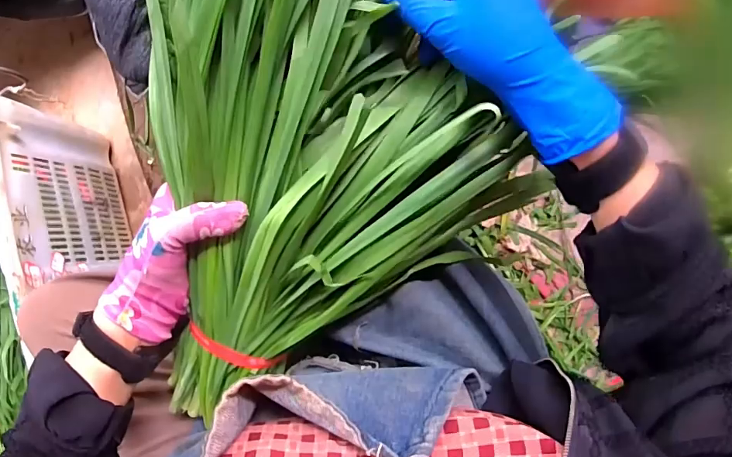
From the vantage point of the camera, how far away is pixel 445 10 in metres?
0.23

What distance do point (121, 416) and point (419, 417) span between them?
215mm

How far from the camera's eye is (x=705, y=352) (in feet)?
0.68

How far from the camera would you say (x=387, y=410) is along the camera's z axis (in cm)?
26.6

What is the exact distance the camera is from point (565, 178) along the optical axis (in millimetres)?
256

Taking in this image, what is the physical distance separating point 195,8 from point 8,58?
97.7 cm

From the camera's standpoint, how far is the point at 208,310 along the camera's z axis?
12.22 inches

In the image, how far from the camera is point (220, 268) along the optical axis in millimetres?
300

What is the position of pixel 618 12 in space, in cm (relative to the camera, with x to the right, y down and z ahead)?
(35.5, -27.3, 53.3)

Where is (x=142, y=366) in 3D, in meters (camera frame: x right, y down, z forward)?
(-0.157, 0.105, 0.308)

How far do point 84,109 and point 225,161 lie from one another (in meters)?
0.77

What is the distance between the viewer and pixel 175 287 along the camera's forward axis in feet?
0.98

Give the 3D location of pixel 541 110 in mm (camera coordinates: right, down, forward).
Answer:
(93, -58, 232)

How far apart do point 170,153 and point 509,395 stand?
0.28 metres

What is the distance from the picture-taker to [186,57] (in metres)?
0.23

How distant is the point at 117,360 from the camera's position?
0.972 ft
